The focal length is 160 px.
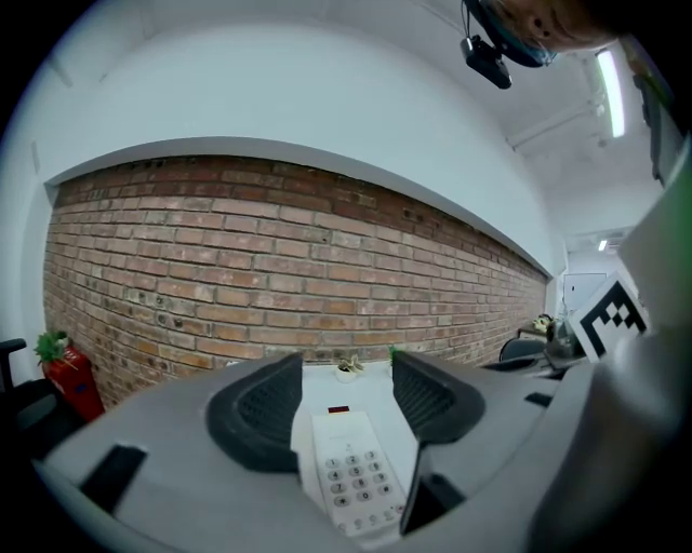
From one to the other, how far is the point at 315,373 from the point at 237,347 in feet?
0.854

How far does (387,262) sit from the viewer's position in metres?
0.609

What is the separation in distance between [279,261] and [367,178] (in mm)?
414

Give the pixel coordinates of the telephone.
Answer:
(353, 482)

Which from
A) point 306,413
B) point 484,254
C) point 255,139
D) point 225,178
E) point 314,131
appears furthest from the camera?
point 484,254

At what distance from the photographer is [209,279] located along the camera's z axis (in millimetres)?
418

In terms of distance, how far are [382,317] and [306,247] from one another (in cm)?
36.9

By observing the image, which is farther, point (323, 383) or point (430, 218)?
point (430, 218)

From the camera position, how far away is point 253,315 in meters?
0.458

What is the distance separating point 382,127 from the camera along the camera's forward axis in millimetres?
467

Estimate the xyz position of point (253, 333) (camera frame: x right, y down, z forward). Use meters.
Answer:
(-0.291, 0.181, 0.455)

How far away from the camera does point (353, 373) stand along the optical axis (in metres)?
0.412

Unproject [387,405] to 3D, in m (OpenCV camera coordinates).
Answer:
(0.102, 0.324, 0.336)

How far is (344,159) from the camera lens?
435 millimetres

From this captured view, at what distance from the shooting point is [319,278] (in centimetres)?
52.7

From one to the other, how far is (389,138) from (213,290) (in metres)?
0.782

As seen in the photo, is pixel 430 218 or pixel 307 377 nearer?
pixel 307 377

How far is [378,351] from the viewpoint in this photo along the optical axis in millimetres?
584
